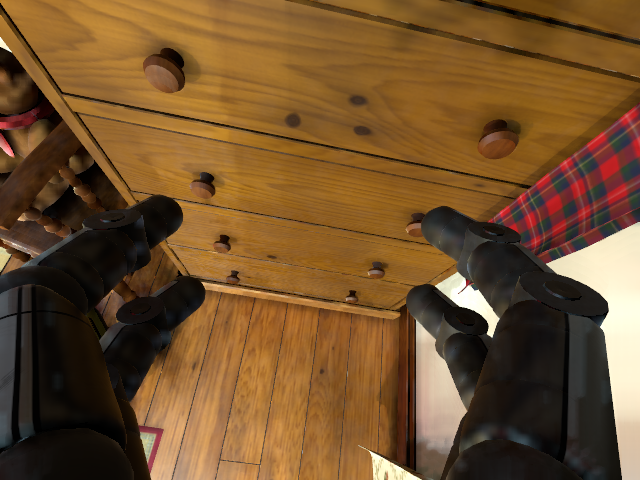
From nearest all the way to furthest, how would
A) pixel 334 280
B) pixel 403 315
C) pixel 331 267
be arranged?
pixel 331 267, pixel 334 280, pixel 403 315

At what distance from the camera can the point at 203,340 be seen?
3.928 feet

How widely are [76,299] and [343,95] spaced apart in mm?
389

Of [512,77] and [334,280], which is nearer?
[512,77]

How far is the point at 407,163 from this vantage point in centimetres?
49.7

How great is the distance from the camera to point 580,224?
37.2 centimetres

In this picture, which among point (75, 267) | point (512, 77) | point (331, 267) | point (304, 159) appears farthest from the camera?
point (331, 267)

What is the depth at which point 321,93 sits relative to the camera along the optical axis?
402mm

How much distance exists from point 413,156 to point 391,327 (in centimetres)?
97.9

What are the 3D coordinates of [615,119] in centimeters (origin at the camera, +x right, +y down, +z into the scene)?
(35.1, -14.3, 38.3)

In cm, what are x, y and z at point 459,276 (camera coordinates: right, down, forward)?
(41.7, 10.9, 96.2)

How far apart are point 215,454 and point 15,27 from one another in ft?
3.851

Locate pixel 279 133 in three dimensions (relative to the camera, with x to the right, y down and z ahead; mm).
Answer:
(-60, -157, 474)

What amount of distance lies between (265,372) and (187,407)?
0.918 feet

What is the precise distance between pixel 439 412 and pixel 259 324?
0.684 m

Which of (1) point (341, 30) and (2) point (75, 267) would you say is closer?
(2) point (75, 267)

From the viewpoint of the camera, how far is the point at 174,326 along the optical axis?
4.98 inches

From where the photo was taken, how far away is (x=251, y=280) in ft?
3.805

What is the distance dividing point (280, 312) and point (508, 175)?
984mm

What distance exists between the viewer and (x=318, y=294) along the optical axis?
1.213m

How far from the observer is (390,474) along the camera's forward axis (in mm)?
918

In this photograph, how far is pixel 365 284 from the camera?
104.0cm
